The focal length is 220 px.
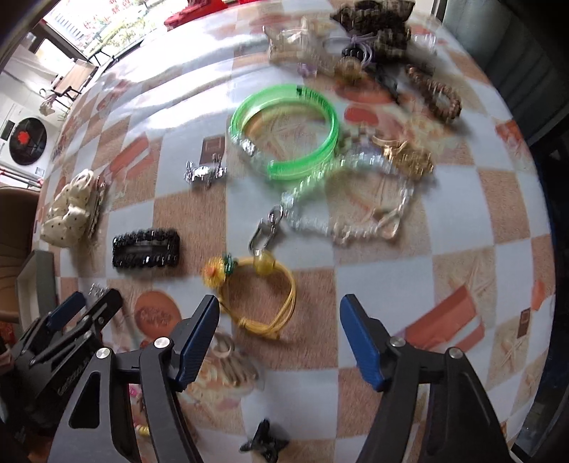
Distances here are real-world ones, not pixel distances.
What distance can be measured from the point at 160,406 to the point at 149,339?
4.91 inches

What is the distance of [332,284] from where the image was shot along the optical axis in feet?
0.41

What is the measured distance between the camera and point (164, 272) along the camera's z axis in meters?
0.15

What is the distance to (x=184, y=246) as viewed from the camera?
0.477 feet

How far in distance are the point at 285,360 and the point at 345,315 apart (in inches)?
2.01

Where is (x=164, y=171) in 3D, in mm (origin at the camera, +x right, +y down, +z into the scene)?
(-95, -60, 159)

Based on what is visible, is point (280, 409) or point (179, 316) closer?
point (280, 409)

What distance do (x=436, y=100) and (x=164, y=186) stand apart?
23.6cm

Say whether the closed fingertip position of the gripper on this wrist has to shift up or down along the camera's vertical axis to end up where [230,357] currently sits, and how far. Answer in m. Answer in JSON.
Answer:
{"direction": "down", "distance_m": 0.039}

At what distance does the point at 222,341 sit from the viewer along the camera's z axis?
13.1 cm

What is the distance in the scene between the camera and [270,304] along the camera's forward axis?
0.13 meters

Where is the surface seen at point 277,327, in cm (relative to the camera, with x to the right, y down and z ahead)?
(-0.1, 4.9, 12.3)

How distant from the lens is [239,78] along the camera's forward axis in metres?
0.16

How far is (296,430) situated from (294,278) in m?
0.11

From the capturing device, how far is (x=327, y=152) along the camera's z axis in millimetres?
129

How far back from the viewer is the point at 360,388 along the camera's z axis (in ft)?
0.37

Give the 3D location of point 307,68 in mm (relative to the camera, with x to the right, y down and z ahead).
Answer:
(26, -158, 150)

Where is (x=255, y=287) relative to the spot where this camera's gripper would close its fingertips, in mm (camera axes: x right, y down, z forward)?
(-15, -10, 3)

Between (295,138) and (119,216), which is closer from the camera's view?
(295,138)

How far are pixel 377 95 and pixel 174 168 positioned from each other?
0.583 ft

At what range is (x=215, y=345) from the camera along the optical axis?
131mm

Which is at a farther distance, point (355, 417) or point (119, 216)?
point (119, 216)

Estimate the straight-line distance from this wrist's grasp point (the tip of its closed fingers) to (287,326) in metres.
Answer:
0.01

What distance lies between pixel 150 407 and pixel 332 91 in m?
0.21

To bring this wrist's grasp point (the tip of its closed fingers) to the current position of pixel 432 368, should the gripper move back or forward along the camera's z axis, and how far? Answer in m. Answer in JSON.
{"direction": "back", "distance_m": 0.071}
